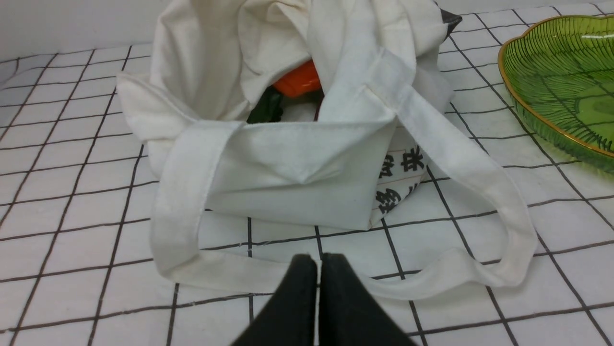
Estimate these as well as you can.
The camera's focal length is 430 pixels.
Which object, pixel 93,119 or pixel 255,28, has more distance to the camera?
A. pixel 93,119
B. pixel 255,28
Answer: A.
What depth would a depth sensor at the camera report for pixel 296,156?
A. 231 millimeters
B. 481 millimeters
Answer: A.
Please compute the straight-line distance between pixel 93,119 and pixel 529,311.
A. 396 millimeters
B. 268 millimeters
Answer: A.
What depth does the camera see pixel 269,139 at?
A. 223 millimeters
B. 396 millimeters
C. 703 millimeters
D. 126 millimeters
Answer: A.
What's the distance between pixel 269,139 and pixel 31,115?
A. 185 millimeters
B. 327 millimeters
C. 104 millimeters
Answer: B.
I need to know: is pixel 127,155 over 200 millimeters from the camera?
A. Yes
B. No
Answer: A.
